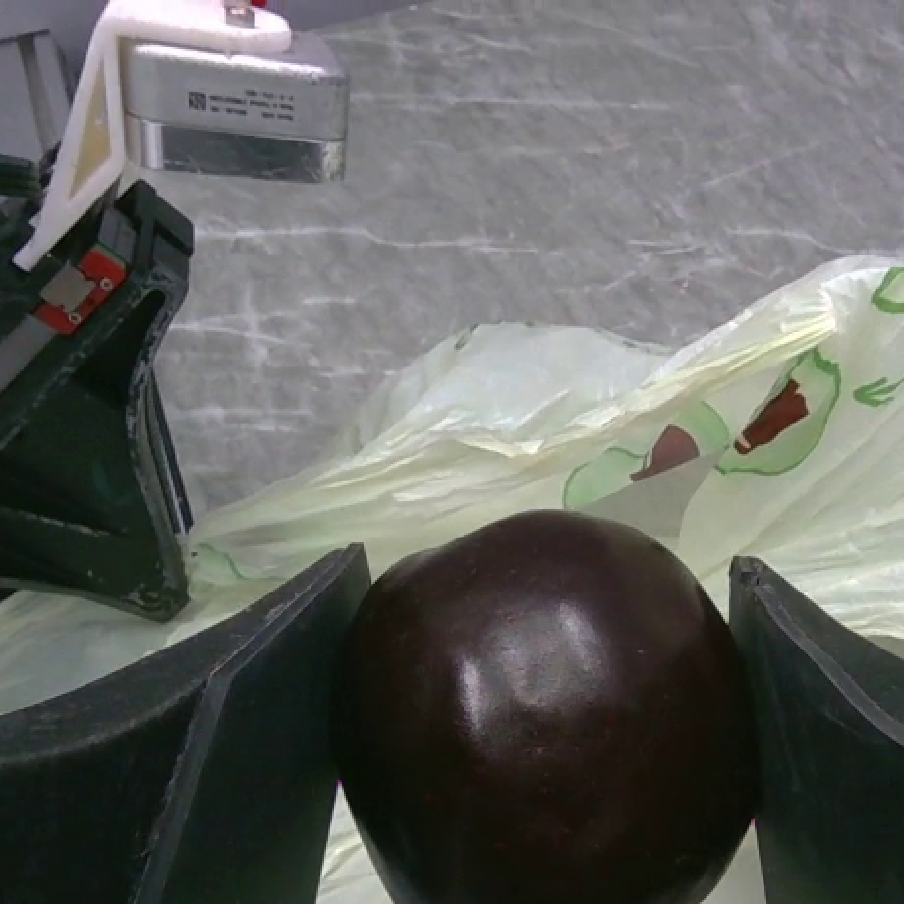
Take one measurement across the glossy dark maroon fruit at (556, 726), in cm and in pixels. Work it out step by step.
Physical size ≈ 5.9 cm
Edges: (333, 726), (755, 726)
Size in pixels = 755 - 333 = 422 px
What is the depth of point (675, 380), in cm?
20.2
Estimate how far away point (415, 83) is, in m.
0.498
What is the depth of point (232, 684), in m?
0.090
